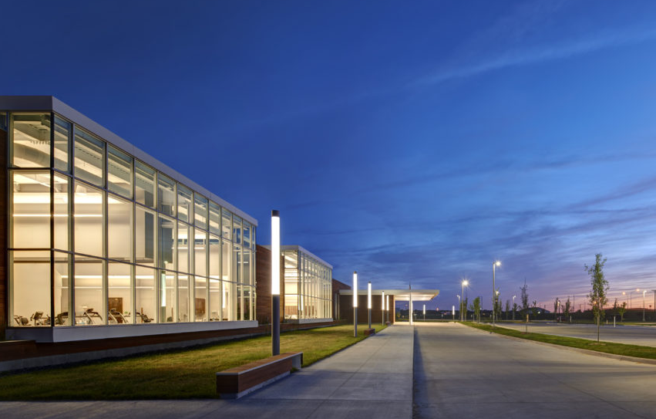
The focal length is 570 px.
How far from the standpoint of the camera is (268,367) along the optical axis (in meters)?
12.8

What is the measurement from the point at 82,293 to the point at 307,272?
1170 inches

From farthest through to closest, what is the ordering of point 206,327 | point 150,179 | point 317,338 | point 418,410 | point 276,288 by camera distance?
1. point 317,338
2. point 206,327
3. point 150,179
4. point 276,288
5. point 418,410

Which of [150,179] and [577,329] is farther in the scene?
[577,329]

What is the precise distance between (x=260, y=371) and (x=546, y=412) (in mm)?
5746

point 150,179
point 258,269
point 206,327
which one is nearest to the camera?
point 150,179

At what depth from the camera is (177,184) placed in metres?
26.5

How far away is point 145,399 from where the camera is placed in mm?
11017

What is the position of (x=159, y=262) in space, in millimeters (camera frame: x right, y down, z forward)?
(-7253, 2297, 24393)

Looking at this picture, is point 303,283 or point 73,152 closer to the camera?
point 73,152

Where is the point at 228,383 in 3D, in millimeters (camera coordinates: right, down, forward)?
(-1898, 3309, 10791)

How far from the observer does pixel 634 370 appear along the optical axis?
17540 millimetres

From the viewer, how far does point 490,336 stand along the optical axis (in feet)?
142

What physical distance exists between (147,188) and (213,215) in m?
7.43

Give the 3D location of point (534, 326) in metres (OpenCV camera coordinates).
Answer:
(27.35, 15.42, 74.95)

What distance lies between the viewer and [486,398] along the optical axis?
38.9 feet

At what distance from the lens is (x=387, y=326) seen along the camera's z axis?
69.2 meters

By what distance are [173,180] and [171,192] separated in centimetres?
59

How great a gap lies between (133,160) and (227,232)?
1114 cm

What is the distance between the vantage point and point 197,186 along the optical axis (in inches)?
1133

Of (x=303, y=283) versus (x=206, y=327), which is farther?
(x=303, y=283)

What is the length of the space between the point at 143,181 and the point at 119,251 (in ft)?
11.1

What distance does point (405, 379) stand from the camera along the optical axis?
559 inches
